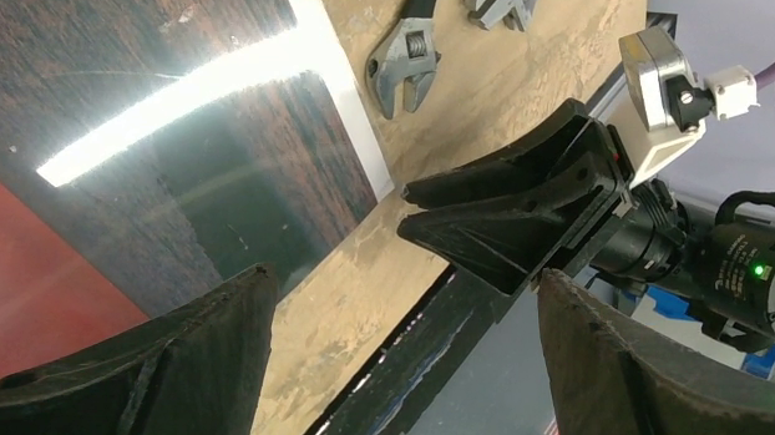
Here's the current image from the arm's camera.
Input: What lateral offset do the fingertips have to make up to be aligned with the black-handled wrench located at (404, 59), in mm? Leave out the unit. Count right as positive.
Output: -10
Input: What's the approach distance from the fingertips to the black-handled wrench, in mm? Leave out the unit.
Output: 182
